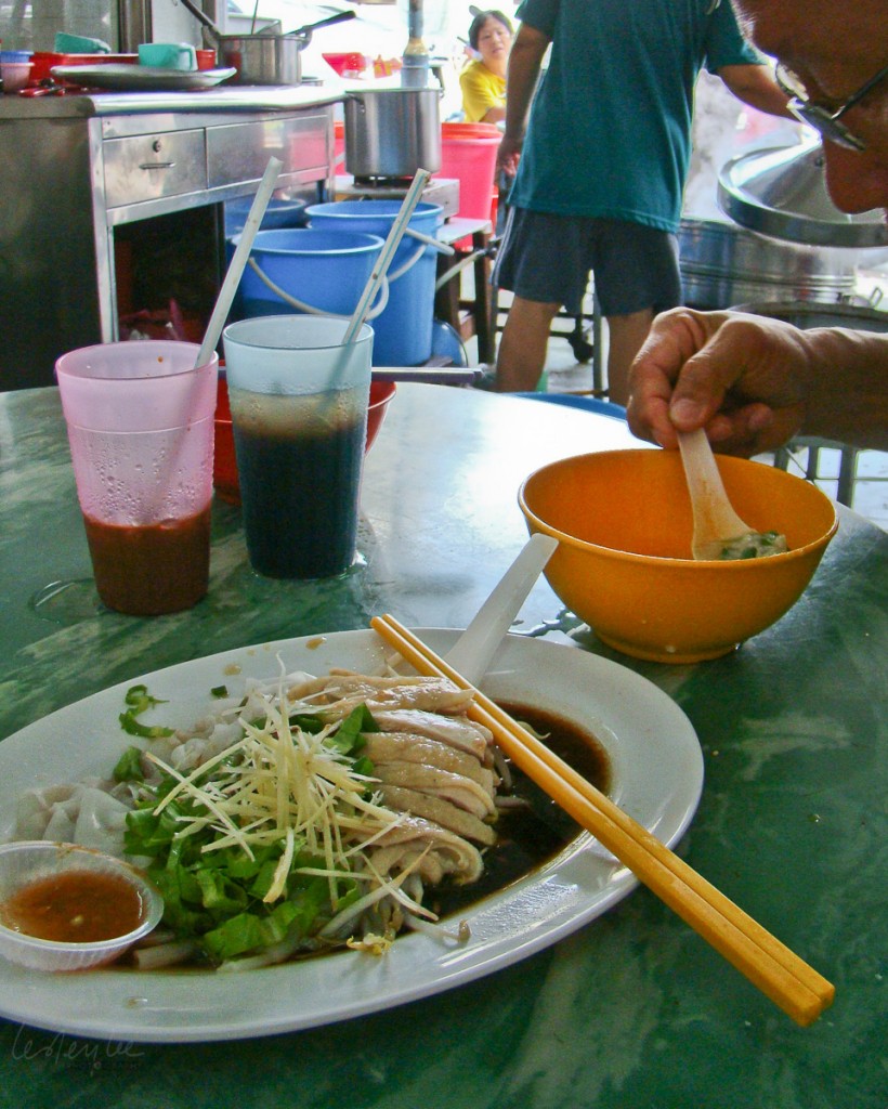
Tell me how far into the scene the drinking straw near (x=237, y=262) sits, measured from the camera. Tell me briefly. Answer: 74.9 cm.
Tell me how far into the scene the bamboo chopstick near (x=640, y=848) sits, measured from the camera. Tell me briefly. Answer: 58.6 cm.
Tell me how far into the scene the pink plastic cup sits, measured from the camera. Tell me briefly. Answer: 78.3 cm.
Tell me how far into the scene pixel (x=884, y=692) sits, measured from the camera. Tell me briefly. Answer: 74.2 cm.
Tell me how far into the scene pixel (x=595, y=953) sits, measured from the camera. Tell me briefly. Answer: 58.6 cm.
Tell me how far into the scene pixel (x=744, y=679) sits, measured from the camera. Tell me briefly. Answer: 75.9 cm.
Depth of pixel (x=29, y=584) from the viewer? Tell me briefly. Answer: Roughly 84.3 cm from the viewpoint.
